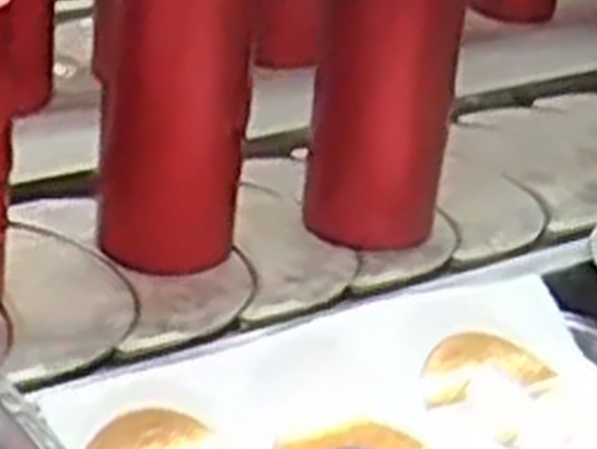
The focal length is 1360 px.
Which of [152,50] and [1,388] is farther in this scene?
[152,50]

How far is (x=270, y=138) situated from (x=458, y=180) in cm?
13.3

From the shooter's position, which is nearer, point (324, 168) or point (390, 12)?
point (390, 12)

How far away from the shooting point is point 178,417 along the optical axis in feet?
2.131

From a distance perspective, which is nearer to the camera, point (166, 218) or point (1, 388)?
point (1, 388)

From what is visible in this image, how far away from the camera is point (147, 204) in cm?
79.3

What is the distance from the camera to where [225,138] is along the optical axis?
77.8 cm

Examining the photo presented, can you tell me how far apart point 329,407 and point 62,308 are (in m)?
0.156

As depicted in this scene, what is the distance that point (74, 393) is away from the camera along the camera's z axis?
0.644 metres

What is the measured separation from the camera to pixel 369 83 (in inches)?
31.78

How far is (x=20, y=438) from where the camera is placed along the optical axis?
1.859 ft

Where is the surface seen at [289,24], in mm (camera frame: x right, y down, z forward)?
(-8, -159, 1083)

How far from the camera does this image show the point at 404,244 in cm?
86.3

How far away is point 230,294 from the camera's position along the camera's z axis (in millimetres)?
766

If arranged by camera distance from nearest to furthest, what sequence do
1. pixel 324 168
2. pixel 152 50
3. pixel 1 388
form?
pixel 1 388, pixel 152 50, pixel 324 168

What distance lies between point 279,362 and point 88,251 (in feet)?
0.539

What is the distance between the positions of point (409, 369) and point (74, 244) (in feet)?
0.714

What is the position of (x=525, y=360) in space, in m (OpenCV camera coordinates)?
(0.123, 0.074, 0.753)

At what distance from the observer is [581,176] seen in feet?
3.325

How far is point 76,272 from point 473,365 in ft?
0.744

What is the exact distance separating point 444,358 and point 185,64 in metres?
0.216

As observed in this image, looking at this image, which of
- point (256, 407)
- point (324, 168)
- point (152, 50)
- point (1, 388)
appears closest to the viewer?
point (1, 388)

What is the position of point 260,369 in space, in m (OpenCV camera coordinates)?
(-0.019, 0.074, 0.691)
